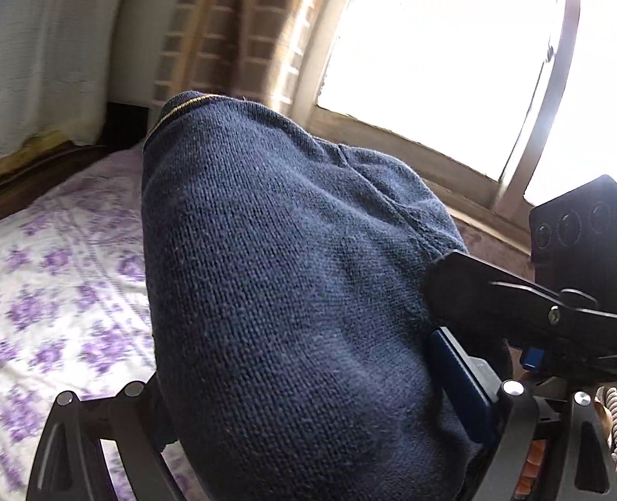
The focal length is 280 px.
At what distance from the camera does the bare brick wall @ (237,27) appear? 34.6 cm
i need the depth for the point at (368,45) 52.5 cm
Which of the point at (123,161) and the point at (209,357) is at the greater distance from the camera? the point at (123,161)
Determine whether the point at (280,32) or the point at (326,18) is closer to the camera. the point at (280,32)
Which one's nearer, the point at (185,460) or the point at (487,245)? the point at (185,460)
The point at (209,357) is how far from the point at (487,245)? 64.0 cm
